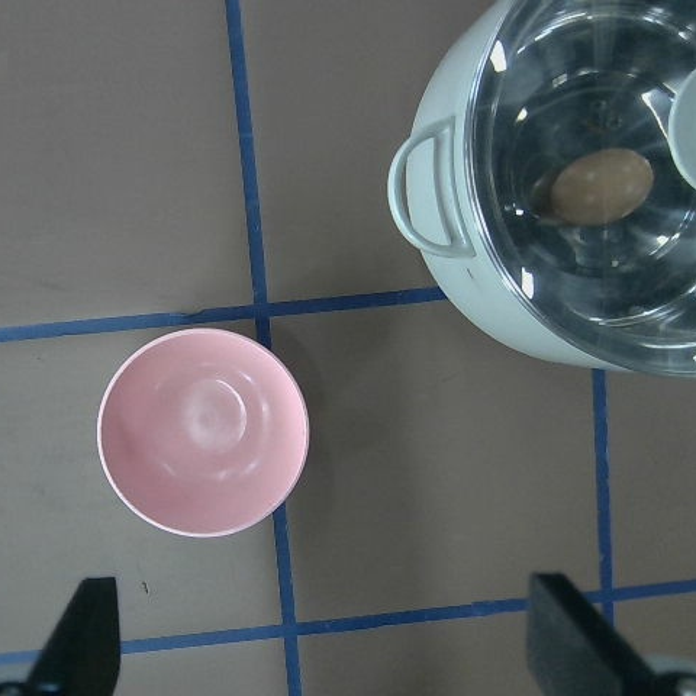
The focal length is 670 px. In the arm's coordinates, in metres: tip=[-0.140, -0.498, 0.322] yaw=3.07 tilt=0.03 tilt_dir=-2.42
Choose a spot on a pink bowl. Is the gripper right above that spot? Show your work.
Pink bowl: at (203, 431)
Spot straight below the gripper: (276, 401)
Gap right in the picture ≈ -0.050 m
Gap up in the picture ≈ -0.025 m
Picture right, in the arm's axes = (cos(yaw), sin(yaw)) = (cos(3.07), sin(3.07)) = (-0.997, 0.072)
Picture up, in the arm's axes = (-sin(yaw), cos(yaw)) = (-0.072, -0.997)
Move = gap right × picture right + gap up × picture up = -0.050 × (-0.997, 0.072) + (-0.025) × (-0.072, -0.997) = (0.052, 0.021) m
Target = tip + move = (-0.140, -0.498) + (0.052, 0.021) = (-0.088, -0.477) m
Distance to move = √(0.052² + 0.021²) = 0.056 m
Lined up (within 0.02 m)? 0.056 ≥ 0.02, so no
